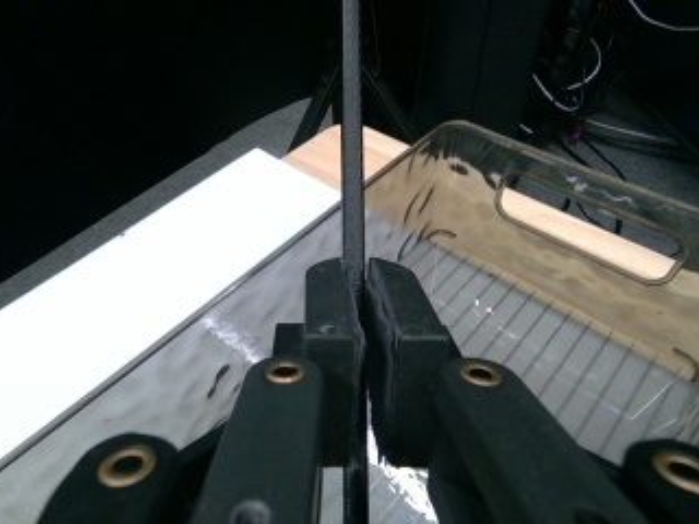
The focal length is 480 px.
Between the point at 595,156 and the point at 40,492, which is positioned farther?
the point at 595,156

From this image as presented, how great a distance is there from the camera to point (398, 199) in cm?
25.1

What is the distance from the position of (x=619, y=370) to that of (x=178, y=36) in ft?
3.771

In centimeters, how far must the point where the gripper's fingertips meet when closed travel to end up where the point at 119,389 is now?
9.7

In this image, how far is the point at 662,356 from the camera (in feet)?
0.772

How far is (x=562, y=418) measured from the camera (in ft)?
0.712

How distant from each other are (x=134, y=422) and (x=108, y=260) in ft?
0.513

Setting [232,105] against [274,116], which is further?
[274,116]

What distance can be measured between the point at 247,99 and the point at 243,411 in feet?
4.542

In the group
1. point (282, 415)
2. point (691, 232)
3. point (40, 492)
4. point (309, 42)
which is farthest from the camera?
point (309, 42)

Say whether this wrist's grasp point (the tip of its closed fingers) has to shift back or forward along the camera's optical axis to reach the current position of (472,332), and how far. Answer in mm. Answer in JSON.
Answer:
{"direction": "forward", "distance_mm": 136}

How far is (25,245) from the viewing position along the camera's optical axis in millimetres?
1033

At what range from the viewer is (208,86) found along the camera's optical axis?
1.203m

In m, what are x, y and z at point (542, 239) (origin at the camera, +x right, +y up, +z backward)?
(0.100, 0.012, -0.256)

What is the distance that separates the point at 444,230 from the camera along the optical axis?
291mm

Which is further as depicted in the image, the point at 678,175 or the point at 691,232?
the point at 678,175

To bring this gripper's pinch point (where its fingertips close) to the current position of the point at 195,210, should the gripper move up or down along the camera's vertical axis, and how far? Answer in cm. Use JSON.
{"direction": "up", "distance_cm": 4.2}

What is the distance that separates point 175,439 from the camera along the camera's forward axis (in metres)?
0.196

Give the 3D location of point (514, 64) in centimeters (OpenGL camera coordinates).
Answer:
(37.2, 45.1, -111.5)

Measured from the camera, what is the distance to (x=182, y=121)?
119.5cm

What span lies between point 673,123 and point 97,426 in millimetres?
1544

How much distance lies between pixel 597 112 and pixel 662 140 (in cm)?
19.6

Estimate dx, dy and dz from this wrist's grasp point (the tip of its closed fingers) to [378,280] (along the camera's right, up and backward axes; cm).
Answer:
(0.7, 0.3, 2.0)

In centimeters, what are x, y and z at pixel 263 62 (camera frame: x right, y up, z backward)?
(-24.2, 55.6, -130.2)

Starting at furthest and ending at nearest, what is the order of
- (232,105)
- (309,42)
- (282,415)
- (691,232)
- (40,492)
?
(309,42)
(232,105)
(691,232)
(40,492)
(282,415)

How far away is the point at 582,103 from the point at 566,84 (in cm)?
7.2

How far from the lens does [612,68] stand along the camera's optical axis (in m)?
1.366
